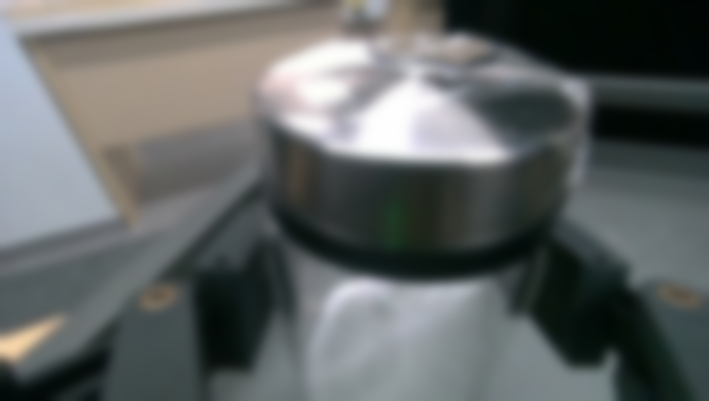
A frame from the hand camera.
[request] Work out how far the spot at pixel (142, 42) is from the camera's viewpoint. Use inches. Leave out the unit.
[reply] 42.8
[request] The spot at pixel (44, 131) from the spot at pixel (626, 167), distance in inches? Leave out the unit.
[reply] 55.3
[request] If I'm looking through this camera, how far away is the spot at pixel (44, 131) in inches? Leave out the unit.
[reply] 42.5
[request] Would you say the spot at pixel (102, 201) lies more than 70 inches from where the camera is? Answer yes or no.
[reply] No
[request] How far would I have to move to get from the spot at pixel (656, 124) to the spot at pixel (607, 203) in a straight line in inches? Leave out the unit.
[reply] 35.2
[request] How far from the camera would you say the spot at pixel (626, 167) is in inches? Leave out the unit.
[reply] 9.4
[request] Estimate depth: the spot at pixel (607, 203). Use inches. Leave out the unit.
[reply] 9.1
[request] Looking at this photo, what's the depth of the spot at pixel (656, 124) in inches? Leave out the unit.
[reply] 34.9
